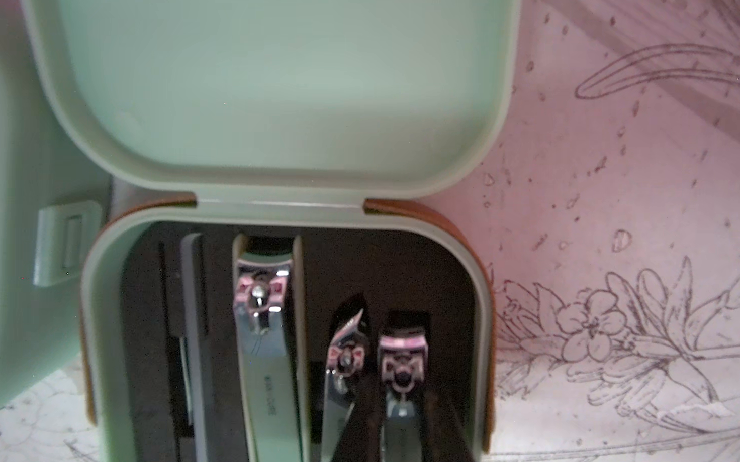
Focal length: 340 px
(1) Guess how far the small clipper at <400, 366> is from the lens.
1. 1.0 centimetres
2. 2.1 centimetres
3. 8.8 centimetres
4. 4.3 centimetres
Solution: 3.
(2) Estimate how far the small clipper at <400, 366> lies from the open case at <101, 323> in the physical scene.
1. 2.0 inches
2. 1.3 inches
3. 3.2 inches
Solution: 3.
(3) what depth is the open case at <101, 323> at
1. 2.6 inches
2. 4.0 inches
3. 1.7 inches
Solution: 2.
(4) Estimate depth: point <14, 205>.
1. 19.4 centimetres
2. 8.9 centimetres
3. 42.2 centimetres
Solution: 2.
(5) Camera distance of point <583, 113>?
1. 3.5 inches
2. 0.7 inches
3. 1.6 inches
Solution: 1.
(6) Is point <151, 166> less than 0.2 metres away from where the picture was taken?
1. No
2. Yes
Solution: 2.
